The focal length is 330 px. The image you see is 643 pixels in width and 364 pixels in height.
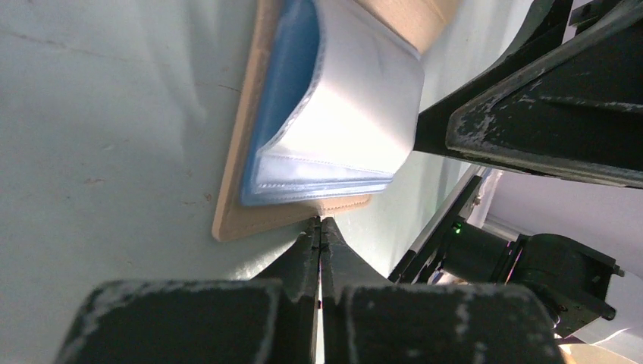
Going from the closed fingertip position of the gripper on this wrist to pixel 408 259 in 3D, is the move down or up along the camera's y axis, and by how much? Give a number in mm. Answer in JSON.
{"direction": "down", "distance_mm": 54}

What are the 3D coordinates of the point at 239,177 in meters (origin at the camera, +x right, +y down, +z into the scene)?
(-0.026, -0.002, 0.099)

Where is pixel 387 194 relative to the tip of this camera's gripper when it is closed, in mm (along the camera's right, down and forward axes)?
(43, -11, 61)

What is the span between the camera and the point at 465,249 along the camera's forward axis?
1.156ft

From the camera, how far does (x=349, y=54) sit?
9.6cm

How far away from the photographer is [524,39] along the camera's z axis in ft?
0.58

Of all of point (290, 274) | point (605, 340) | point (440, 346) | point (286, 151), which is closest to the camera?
point (440, 346)

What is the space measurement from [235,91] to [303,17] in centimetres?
2.8

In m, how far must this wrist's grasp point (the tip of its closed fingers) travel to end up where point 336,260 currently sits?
0.06

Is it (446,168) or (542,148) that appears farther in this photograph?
(446,168)

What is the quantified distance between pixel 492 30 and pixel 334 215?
209 mm

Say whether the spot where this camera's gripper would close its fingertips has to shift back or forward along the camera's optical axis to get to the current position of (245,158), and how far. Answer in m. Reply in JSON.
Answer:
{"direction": "back", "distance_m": 0.051}

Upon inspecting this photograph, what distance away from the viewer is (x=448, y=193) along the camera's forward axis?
0.35 metres

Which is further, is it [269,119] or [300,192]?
[300,192]

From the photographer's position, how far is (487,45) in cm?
25.9

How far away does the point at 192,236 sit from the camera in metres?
0.10

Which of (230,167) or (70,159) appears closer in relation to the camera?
(70,159)

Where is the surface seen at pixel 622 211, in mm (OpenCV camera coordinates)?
(491, 48, 531)

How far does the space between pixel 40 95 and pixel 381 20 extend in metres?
0.11

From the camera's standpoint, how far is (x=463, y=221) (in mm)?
378

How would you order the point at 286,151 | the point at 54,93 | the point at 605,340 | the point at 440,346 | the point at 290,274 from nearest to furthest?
the point at 440,346 < the point at 54,93 < the point at 290,274 < the point at 286,151 < the point at 605,340

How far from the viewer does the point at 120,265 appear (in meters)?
0.08

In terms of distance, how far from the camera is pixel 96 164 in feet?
0.23

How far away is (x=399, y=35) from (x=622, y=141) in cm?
9.2

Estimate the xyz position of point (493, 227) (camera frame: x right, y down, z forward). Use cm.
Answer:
(35.2, 9.3, 67.6)
